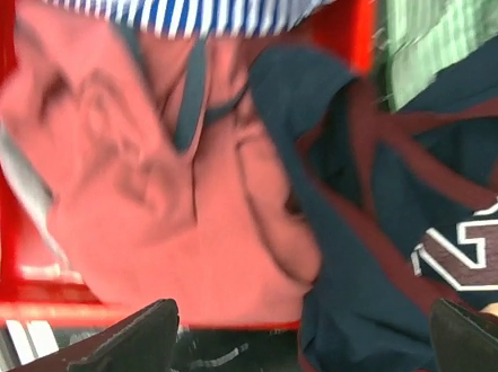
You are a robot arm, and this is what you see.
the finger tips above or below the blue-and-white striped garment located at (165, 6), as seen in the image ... Below
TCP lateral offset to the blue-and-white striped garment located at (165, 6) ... Left: 87mm
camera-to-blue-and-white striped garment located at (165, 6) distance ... 278mm
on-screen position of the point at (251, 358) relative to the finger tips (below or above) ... Below
